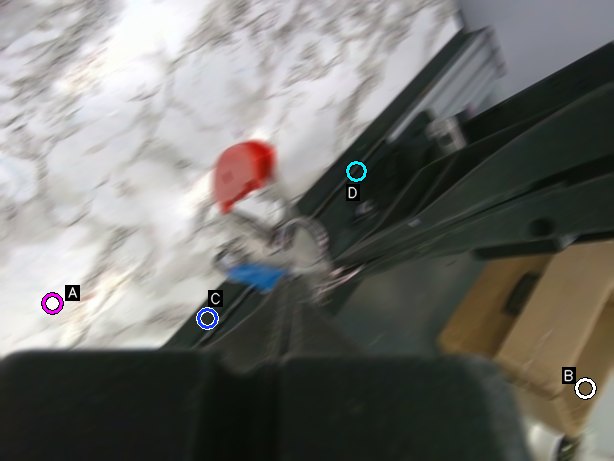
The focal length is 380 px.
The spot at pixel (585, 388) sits 24 inches from the camera.
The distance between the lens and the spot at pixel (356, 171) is 20 inches.
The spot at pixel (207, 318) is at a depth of 17 inches.
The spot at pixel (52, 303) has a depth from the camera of 13 inches.
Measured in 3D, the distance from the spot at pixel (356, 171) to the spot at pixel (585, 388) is 21 inches.
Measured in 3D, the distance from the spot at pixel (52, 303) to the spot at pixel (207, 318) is 6 inches.
